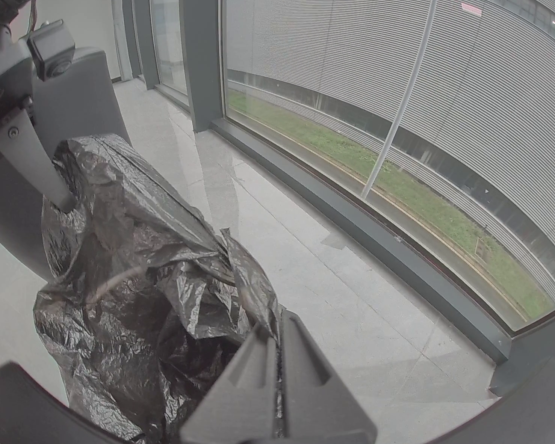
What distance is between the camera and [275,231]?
0.51 meters

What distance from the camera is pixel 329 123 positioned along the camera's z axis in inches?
19.61

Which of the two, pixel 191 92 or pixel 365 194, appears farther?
pixel 191 92

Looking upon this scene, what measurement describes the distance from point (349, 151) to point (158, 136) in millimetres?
891

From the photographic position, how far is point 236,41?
572mm

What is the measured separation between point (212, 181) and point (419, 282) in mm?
664

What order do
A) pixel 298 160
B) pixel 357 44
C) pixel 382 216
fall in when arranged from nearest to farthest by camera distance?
pixel 357 44, pixel 382 216, pixel 298 160

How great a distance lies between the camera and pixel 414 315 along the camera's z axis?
37.7cm

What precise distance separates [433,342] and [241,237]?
0.53m

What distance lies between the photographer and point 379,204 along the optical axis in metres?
0.50

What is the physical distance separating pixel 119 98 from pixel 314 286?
2350mm

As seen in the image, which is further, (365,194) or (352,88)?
(365,194)

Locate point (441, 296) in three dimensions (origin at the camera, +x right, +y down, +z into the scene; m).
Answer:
(0.382, 0.179, 0.362)

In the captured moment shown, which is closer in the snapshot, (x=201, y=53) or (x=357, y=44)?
(x=357, y=44)

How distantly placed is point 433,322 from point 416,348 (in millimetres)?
84

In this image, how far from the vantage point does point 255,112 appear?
0.70m

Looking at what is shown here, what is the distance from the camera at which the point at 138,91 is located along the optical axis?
1.50 meters

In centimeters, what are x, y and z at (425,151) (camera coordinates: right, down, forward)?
(32.1, -14.7, 34.6)

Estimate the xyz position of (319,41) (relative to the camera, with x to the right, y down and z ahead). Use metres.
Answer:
(0.111, -0.461, 0.376)

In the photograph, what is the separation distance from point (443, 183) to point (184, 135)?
1.00 metres

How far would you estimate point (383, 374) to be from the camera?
0.995ft

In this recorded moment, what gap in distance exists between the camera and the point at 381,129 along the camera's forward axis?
398 mm

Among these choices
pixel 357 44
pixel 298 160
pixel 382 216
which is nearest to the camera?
pixel 357 44
